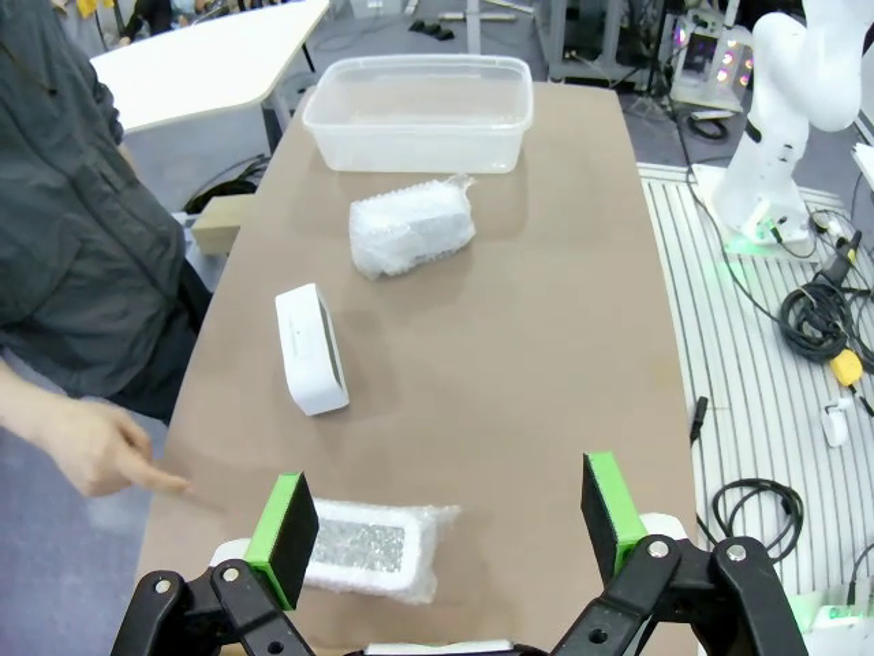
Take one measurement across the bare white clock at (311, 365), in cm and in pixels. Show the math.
Real size ≈ 14.1 cm
Edge pixels: (294, 288), (323, 413)
Apparent size = √((323 - 294)² + (413 - 288)²) = 128 px
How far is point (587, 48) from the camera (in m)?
2.38
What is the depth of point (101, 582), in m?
1.24
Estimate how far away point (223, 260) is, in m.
1.73
